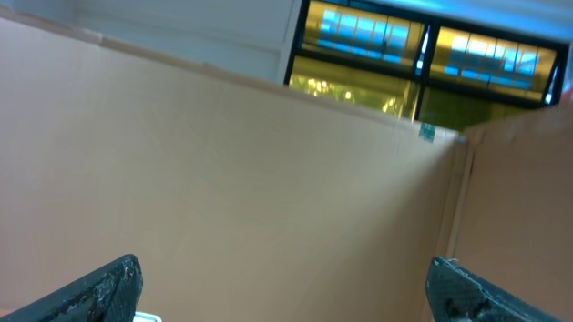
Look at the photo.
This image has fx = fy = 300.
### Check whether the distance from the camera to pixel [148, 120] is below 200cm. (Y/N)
Y

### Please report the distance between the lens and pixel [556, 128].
About 64.7cm

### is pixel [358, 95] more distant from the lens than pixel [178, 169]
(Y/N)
Y

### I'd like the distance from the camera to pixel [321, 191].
About 86.0cm

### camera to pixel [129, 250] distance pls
About 82.4cm

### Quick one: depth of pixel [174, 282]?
About 83.0cm

